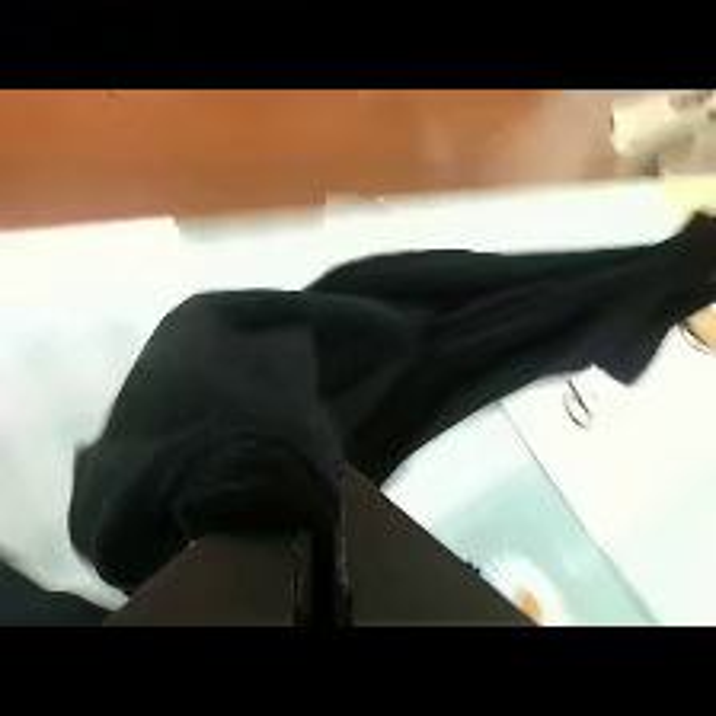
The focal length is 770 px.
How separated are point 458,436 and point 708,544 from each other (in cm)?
45.9

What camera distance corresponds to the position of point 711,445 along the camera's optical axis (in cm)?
126.0

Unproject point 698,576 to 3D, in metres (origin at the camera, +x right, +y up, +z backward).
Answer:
(0.488, -0.277, -1.027)

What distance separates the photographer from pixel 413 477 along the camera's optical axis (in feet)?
2.695

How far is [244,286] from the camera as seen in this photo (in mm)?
806

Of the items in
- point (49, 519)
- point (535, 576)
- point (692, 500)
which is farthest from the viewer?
point (692, 500)

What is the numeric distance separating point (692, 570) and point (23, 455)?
86.7 centimetres

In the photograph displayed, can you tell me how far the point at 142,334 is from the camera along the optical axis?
0.694 metres

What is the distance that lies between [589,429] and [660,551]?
0.597 ft

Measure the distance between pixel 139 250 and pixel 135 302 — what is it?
0.063 meters

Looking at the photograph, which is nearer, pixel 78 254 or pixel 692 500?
pixel 78 254

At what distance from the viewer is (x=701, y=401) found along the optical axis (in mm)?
1331

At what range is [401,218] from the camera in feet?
3.443

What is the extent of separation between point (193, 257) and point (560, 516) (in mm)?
531

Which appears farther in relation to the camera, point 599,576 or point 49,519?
point 599,576

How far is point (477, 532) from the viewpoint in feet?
2.725

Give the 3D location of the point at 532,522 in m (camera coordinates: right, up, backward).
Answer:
(0.230, -0.177, -0.891)

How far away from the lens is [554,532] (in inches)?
35.66

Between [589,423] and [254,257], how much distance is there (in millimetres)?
545

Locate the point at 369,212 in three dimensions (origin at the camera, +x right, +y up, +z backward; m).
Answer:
(0.047, 0.209, -1.015)

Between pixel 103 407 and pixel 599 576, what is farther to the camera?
pixel 599 576

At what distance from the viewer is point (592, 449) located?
104.9cm

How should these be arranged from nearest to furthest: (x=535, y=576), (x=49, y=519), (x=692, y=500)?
(x=49, y=519) < (x=535, y=576) < (x=692, y=500)
